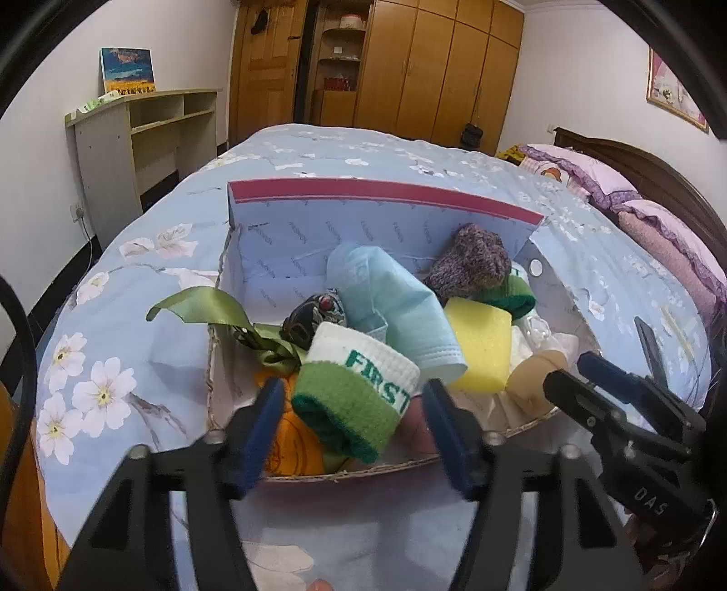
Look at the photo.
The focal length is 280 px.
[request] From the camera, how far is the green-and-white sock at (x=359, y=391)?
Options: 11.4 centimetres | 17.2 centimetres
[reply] 11.4 centimetres
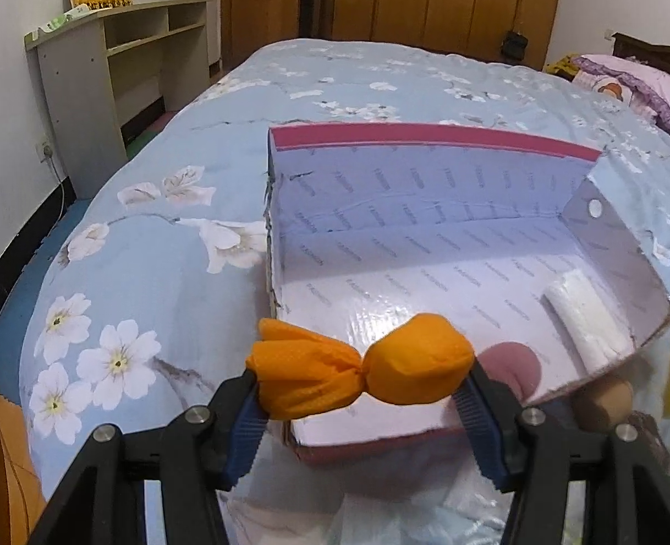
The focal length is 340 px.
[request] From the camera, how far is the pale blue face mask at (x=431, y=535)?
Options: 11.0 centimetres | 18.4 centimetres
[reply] 11.0 centimetres
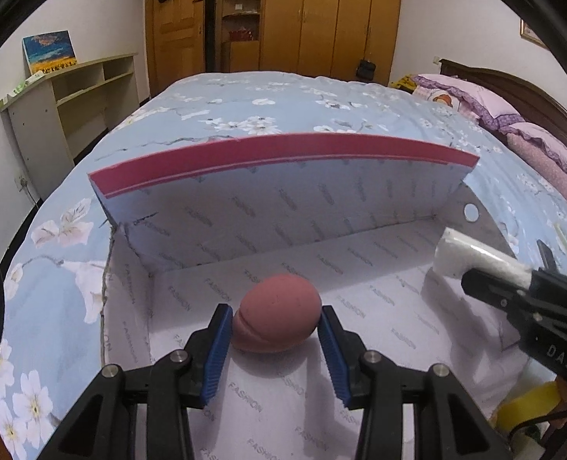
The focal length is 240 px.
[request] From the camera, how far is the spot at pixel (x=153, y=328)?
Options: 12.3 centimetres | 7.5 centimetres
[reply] 12.3 centimetres
